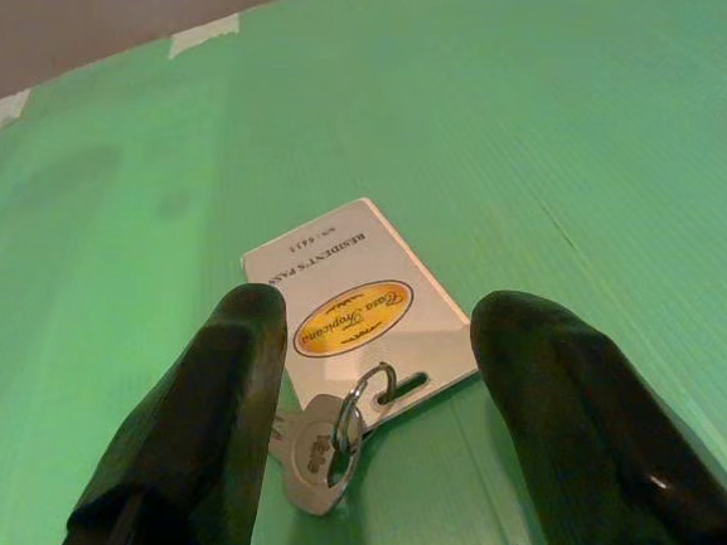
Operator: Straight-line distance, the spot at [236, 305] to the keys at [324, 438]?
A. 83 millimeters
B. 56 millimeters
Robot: B.
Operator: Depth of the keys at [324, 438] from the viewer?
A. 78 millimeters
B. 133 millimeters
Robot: B.
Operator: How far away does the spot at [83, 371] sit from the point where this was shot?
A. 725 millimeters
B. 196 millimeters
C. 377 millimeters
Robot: B.
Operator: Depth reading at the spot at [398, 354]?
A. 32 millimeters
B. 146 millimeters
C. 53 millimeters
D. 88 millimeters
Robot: B.
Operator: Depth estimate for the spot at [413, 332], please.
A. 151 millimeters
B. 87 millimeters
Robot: A.
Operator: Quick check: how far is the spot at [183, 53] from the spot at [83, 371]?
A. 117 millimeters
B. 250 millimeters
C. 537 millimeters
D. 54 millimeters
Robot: B.
